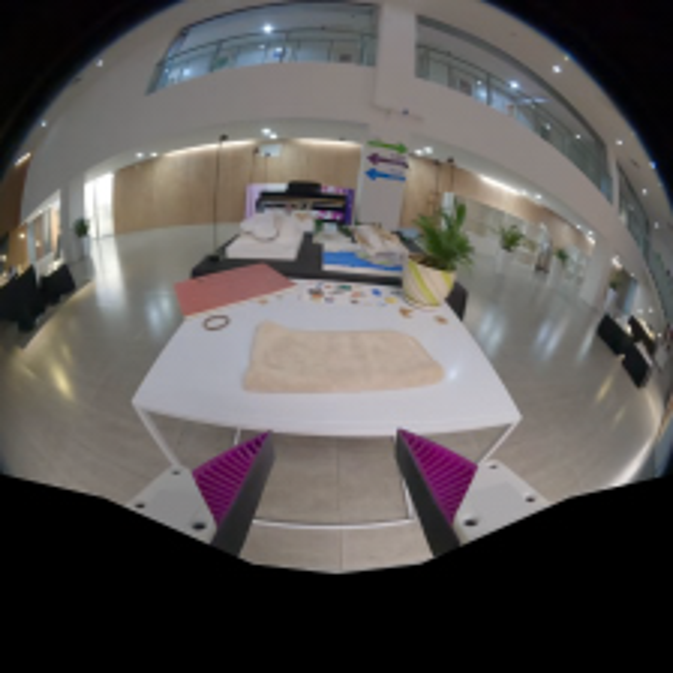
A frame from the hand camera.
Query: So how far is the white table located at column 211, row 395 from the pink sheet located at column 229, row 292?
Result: Approx. 413 millimeters.
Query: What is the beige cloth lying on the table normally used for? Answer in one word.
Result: Drying
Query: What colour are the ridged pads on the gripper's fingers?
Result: The ridged pads are purple.
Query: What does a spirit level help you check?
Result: Whether a surface is level
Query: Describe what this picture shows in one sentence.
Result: A gripper faces a white table holding a beige cloth, a reddish sheet, a potted plant and some small items, in a large bright hall with a shiny floor.
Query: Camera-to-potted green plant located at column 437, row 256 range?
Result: Approx. 728 millimeters.
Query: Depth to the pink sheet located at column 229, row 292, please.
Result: Approx. 757 millimeters.
